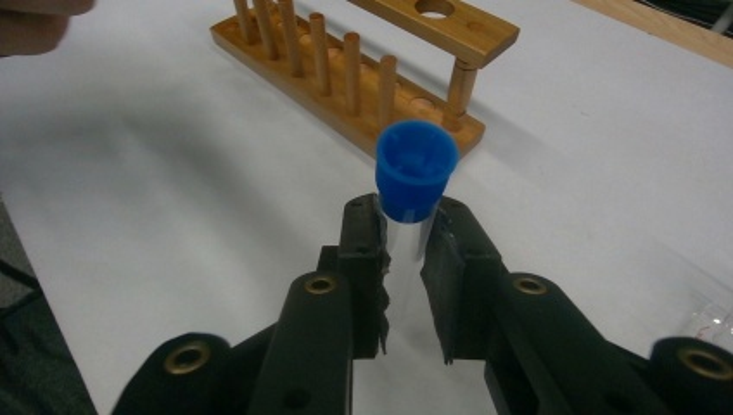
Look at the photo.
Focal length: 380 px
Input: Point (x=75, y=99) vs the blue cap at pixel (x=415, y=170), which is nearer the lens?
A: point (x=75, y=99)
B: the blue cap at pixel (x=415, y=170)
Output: B
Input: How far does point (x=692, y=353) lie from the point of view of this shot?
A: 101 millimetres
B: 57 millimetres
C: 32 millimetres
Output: B
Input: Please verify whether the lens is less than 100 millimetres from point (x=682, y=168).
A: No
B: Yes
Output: A
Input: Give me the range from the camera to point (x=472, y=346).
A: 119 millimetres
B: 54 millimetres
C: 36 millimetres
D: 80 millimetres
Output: D
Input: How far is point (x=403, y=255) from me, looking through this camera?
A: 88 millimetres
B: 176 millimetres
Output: A
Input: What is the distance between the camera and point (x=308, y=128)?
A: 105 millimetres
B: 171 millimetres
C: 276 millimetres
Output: C
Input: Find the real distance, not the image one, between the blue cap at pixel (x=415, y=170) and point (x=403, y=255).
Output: 25 millimetres
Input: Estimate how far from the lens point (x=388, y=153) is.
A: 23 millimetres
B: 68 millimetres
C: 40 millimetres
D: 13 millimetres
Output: B
